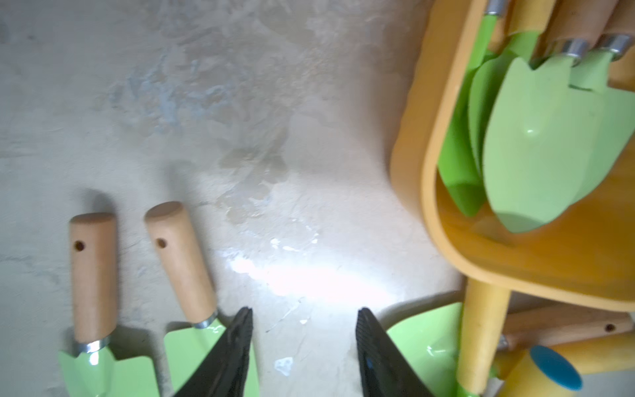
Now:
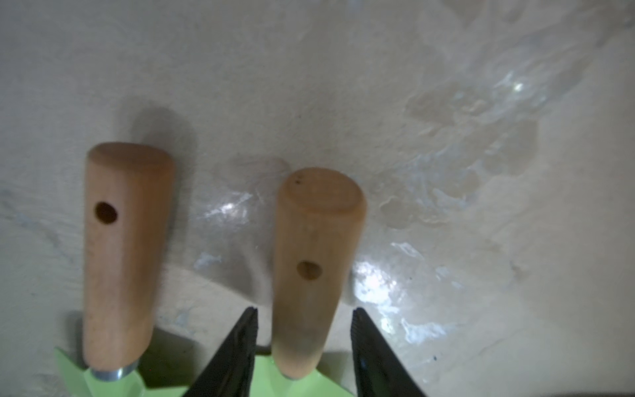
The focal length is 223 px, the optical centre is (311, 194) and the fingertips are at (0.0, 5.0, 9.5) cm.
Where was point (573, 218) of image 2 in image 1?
[326, 195]
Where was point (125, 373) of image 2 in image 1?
[100, 347]
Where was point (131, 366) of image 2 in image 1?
[103, 341]
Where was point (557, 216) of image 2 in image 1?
[317, 196]
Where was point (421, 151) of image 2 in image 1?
[234, 182]
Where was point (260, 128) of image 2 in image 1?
[155, 190]
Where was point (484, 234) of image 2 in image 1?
[286, 215]
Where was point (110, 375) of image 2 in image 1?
[90, 347]
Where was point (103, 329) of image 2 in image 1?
[83, 312]
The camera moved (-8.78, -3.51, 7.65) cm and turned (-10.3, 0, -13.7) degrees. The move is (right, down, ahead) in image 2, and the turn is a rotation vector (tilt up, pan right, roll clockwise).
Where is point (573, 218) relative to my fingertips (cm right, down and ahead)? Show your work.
Same point in image 1: (326, 195)
Lens distortion: small
With the camera's turn undone = (326, 195) rotated by (10.3, 0, 13.7) degrees = (330, 159)
Shift in x = 330 - 573 = -243 px
Pixels from centre = 330 - 311 = 19 px
Depth = (focal length · move right - pixels from centre · move ahead) / shift = (223 · (-8.78) - 19 · 7.65) / (-243) = (-1957.94 - 145.35) / (-243) = -2103.29 / (-243) = 8.7 cm
Right of the camera = (x - centre x) · depth / focal length = (573 - 311) · 8.7 / 223 = 10.2 cm
Down from the camera = (y - centre y) · depth / focal length = (218 - 194) · 8.7 / 223 = 0.9 cm
From the fingertips = (right, down, depth) - fingertips = (10.2, 0.9, 8.7) - (0.0, 5.0, 9.5) = (10.2, -4.1, -0.8) cm
Would the fingertips close on that exact spot? no
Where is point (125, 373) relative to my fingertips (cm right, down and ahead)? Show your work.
Same point in image 1: (100, 347)
Lens distortion: small
With the camera's turn undone = (100, 347) rotated by (10.3, 0, 13.7) degrees = (93, 247)
Shift in y = 247 - 373 = -126 px
Pixels from centre = 247 - 194 = 53 px
Depth = (focal length · move down - pixels from centre · move ahead) / shift = (223 · (-3.51) - 53 · 7.65) / (-126) = (-782.73 - 405.45) / (-126) = -1188.18 / (-126) = 9.4 cm
Right of the camera ≈ -7.9 cm
Down from the camera ≈ 7.2 cm
From the fingertips = (right, down, depth) - fingertips = (-7.9, 7.2, 9.4) - (0.0, 5.0, 9.5) = (-7.9, 2.2, -0.1) cm
Would the fingertips close on that exact spot? no
